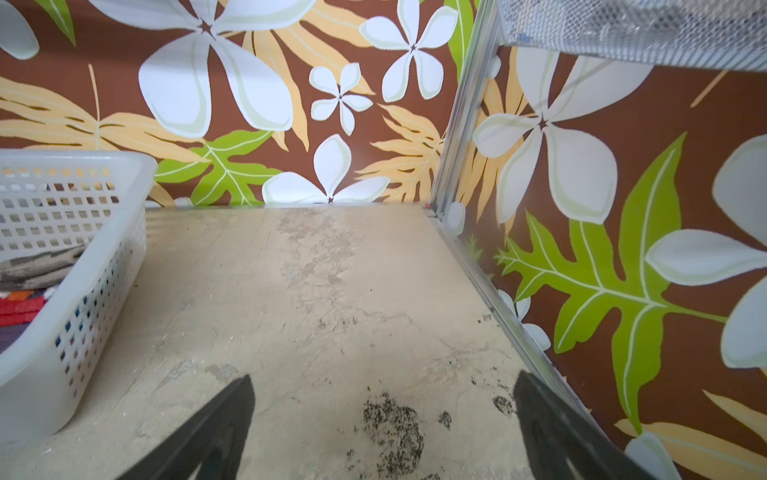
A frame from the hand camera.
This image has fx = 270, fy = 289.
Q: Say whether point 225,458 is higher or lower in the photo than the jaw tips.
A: Lower.
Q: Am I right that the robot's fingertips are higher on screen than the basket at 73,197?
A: No.
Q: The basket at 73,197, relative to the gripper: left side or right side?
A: Left.
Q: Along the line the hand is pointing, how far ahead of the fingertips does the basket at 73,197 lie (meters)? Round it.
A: 0.21 m.
